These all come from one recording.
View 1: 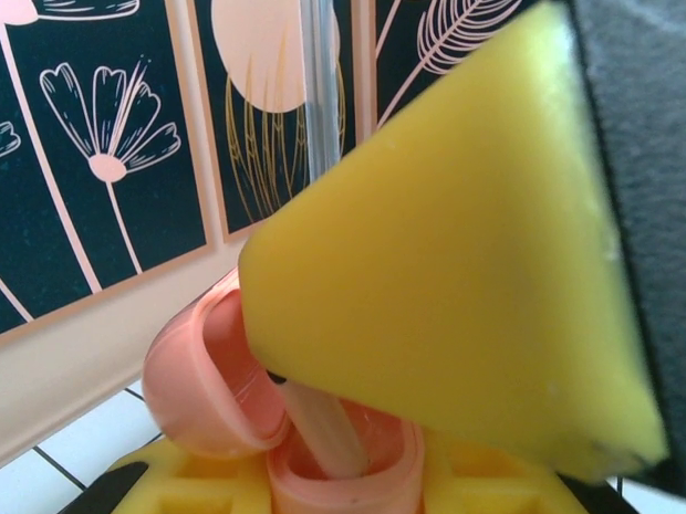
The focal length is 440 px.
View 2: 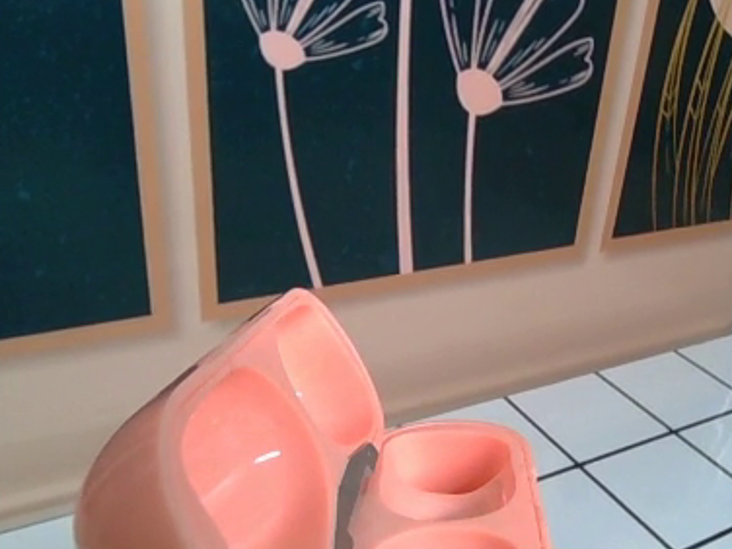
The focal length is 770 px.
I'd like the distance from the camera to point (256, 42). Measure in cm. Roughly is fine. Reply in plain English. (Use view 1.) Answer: Approximately 64 cm.
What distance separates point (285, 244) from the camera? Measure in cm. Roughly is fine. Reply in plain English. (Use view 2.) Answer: About 53 cm from the camera.
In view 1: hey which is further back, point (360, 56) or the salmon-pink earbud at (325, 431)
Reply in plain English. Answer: I'd go with point (360, 56).
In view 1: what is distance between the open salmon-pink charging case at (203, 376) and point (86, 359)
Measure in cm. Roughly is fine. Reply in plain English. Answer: It comes to 55 cm.
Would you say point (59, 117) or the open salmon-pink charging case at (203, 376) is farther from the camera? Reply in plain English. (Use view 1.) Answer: Point (59, 117) sits farther back.
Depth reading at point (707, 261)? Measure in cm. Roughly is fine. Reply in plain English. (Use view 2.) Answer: It's 74 cm away.
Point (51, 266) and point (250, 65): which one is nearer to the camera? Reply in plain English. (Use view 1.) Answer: Looks like point (51, 266).
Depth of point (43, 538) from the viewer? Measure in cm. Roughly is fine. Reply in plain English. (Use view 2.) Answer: About 48 cm.
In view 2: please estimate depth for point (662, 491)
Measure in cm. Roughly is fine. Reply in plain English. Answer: Approximately 53 cm.
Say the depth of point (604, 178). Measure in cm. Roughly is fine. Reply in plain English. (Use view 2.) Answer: Roughly 64 cm.
